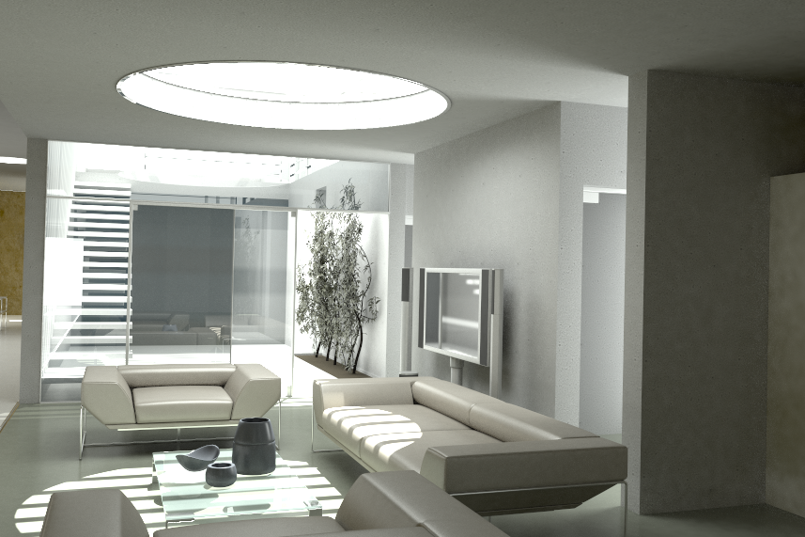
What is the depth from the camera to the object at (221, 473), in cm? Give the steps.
Edge pixels: (205, 474), (237, 474)
Actual span across the view ≈ 18.1 cm
Span in the image = 237 - 205 = 32 px
Focal length ≈ 830 px
Depth = focal length × actual span / span in the image = 830 × 18.1 / 32 = 469.5 cm
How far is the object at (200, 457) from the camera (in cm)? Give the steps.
Edge pixels: (179, 463), (219, 449)
Actual span across the view ≈ 25.9 cm
Span in the image = √((219 - 179)² + (463 - 449)²) = 42 px
Depth = focal length × actual span / span in the image = 830 × 25.9 / 42 = 511.8 cm
